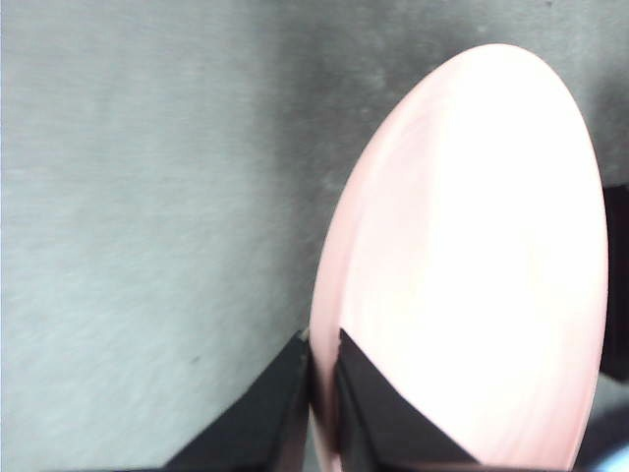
> Pick the nearer of the spot at pixel (343, 165) and the pink plate at (472, 266).
the pink plate at (472, 266)
> More than 8 cm between the camera and the spot at pixel (458, 404)? (yes/no)
yes
> Report the depth value at the spot at pixel (40, 259).
29.0 cm
> Roughly how far is the pink plate at (472, 266) from the spot at pixel (458, 404) in the actual scene?
5.5 cm
